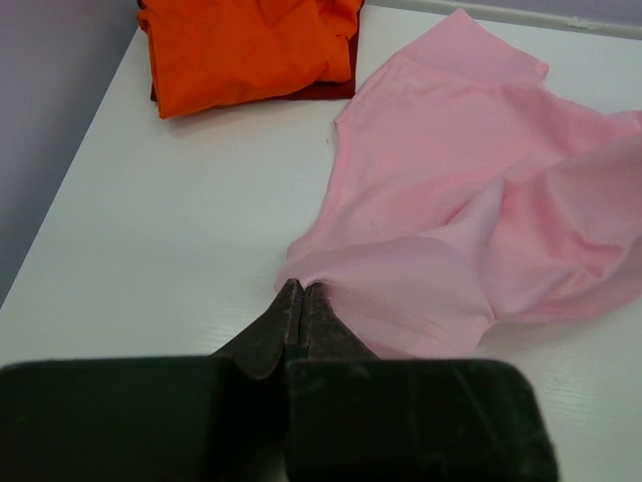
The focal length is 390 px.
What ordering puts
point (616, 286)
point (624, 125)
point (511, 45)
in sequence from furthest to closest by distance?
point (511, 45)
point (624, 125)
point (616, 286)

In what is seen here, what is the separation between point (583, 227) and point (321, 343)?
14.88 inches

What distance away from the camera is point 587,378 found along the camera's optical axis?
0.353 metres

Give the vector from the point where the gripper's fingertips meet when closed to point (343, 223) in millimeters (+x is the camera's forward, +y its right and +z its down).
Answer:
(248, 26, -40)

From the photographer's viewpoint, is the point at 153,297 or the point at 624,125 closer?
the point at 153,297

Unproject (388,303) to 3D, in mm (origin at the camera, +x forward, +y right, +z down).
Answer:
(241, 40, 35)

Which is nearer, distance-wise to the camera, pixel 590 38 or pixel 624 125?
pixel 624 125

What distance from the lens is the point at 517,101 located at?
0.469m

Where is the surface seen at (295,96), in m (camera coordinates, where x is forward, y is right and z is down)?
(0.473, -0.034, -0.181)

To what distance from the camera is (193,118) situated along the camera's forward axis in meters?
0.462

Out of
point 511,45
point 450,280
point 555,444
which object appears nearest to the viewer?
point 450,280

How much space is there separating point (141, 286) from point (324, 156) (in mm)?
236

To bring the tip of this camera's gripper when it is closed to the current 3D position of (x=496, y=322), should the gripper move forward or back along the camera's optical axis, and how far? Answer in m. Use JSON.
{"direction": "forward", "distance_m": 0.209}

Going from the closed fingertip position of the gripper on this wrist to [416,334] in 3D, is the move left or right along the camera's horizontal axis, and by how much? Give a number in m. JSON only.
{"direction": "right", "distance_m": 0.066}

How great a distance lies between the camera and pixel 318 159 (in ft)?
1.451

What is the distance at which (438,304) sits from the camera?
25.1 cm

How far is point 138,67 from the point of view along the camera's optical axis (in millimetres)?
493

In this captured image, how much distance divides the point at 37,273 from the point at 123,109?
8.35 inches

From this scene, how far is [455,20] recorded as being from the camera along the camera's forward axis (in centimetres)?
53.5

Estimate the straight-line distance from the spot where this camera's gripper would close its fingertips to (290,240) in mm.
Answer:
256

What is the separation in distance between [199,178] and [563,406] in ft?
1.375

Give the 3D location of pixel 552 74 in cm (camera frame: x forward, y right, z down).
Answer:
(49.9, 29.3, -22.1)

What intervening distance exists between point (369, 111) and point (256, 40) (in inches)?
6.05

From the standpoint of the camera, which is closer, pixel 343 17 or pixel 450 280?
pixel 450 280

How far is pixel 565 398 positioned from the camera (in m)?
0.346

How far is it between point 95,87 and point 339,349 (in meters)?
0.545

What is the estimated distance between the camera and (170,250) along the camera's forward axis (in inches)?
15.59
